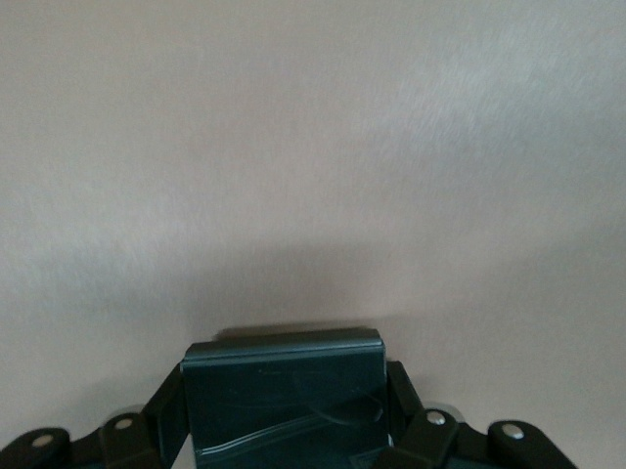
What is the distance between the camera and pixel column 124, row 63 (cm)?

Pixel column 124, row 63 sits about 14.4 cm away.

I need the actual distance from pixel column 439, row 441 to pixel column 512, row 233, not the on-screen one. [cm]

Around 8.4 cm.

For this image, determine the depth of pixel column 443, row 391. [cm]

15.1 cm, roughly.

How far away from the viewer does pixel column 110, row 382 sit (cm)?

Maybe 15.5 cm.

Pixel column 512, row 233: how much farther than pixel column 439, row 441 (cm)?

by 4.7 cm

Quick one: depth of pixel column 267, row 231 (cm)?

Maybe 14.8 cm.

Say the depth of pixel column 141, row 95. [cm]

Around 14.5 cm.

